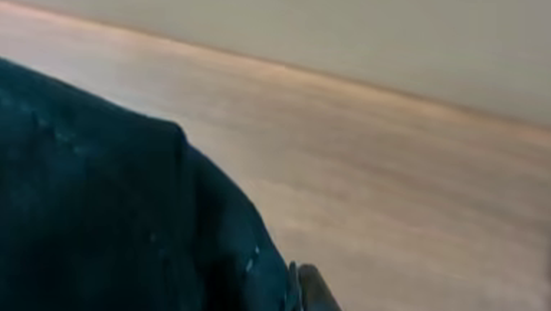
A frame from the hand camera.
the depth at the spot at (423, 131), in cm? 47.2 cm.
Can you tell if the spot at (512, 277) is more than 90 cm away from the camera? No.
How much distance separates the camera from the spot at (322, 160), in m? 0.460 m.
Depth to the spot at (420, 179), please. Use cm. 44.9 cm.
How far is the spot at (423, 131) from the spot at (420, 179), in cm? 5.3 cm.
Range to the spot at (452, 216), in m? 0.431 m.
